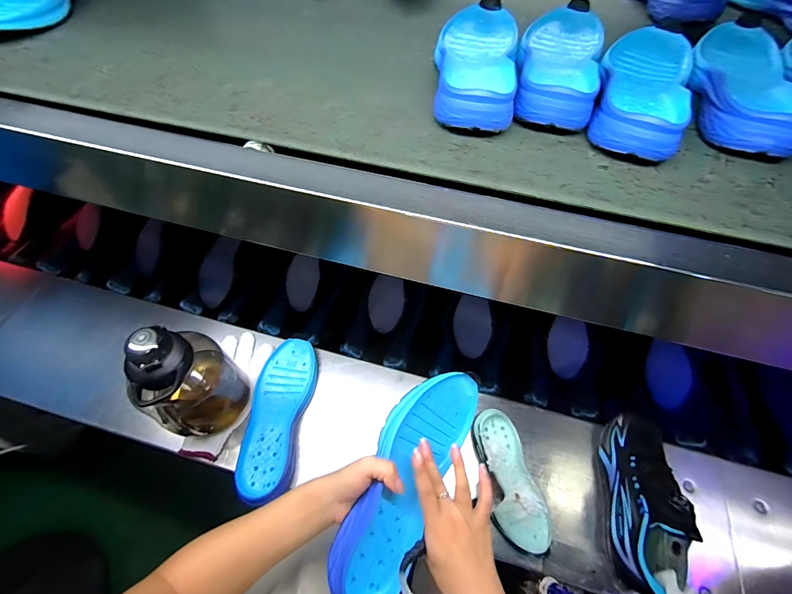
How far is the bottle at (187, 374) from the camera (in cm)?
50.4
